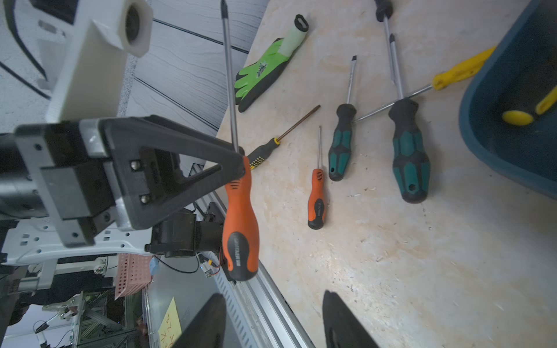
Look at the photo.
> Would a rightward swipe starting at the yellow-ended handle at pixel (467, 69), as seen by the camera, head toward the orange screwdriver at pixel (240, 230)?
no
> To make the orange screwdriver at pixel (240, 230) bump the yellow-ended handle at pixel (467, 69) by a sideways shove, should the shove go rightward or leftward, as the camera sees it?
rightward
